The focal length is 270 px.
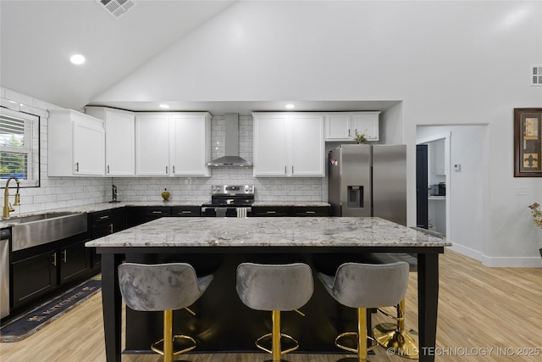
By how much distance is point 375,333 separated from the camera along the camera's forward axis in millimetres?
2371

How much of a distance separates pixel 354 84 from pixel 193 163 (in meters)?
2.96

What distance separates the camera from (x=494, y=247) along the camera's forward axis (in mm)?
4199

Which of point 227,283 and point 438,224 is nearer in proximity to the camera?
point 227,283

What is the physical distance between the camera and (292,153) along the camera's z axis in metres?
4.75

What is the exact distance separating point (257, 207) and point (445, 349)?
2.95 m

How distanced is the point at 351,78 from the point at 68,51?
3852 mm

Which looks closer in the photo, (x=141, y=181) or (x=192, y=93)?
(x=192, y=93)

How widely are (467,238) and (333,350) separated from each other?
4053 millimetres

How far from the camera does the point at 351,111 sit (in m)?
4.82

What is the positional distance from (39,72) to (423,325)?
186 inches

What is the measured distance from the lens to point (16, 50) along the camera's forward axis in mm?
2988

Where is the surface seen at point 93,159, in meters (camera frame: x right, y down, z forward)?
(-2.76, -0.33, 4.26)

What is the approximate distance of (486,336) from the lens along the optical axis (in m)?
2.36

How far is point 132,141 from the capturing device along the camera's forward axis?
4.75 m

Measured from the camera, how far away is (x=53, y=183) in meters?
3.93

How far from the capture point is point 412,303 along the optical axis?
119 inches

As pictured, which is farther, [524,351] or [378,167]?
[378,167]

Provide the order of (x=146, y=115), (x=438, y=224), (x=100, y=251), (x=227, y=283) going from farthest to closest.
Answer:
(x=438, y=224)
(x=146, y=115)
(x=227, y=283)
(x=100, y=251)

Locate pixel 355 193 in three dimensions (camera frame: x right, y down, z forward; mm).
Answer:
(1283, 193, 4168)

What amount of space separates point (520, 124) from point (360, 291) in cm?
445

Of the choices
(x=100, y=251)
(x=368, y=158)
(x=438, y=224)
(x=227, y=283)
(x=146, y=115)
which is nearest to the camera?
(x=100, y=251)

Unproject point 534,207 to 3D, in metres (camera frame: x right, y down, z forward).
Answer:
(3.91, 0.39, 4.05)
